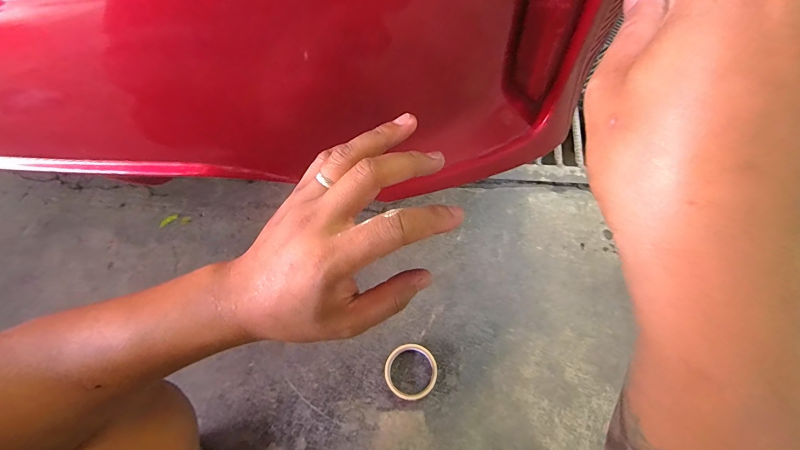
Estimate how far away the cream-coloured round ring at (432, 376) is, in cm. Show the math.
Edge pixels: (410, 343), (410, 401)
True size: about 10.2 cm
Size in the image = 401 - 343 = 58 px
Focal length: about 370 px
Depth = focal length * true size / size in the image = 370 * 10.2 / 58 = 65.1 cm
